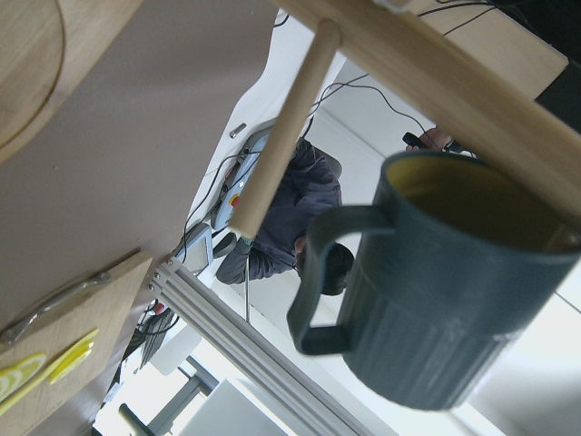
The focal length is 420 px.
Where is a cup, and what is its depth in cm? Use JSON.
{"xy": [444, 300], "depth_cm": 15.2}
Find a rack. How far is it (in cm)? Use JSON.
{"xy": [280, 136], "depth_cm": 13.7}
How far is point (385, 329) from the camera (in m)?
0.174
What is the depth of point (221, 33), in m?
0.332
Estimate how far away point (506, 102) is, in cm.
13.3
